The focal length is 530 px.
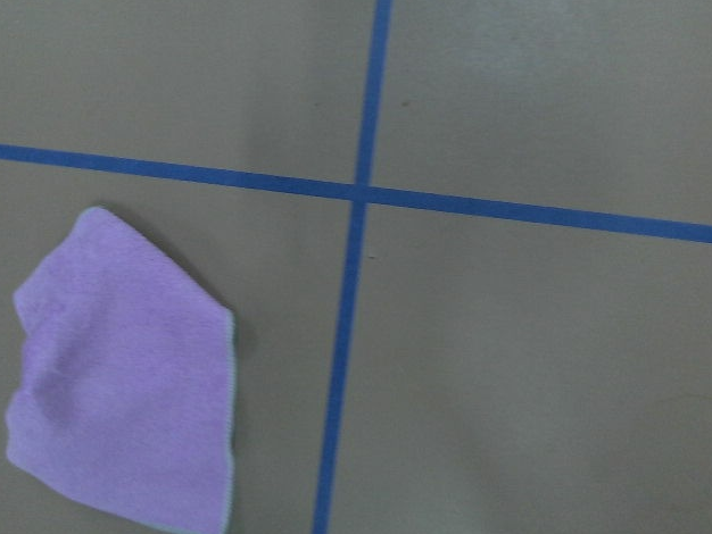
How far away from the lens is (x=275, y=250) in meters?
0.334

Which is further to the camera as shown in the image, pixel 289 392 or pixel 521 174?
pixel 289 392

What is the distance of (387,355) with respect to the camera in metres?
0.327

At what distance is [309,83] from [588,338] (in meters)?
0.228

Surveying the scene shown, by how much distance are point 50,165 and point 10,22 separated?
102mm

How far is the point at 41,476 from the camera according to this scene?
33.8cm

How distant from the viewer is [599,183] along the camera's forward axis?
0.304 meters

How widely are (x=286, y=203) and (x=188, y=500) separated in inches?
7.92

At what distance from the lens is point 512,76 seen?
1.011 ft

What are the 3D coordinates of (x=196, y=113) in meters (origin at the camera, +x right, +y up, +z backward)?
(-0.103, 0.099, -0.338)

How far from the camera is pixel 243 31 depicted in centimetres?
33.1

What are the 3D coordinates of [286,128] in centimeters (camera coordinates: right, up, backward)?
(-4.4, 8.7, -32.9)

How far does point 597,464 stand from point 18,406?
1.164 feet

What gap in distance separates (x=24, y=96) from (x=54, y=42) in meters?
0.042

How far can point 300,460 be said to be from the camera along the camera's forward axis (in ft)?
1.107

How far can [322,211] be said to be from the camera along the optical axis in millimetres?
329

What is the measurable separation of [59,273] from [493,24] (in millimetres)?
305

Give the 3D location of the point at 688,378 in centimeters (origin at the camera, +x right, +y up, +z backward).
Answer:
(19.1, -6.5, -30.2)

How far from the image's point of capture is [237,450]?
1.127 feet

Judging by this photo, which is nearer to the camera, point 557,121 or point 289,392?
point 557,121
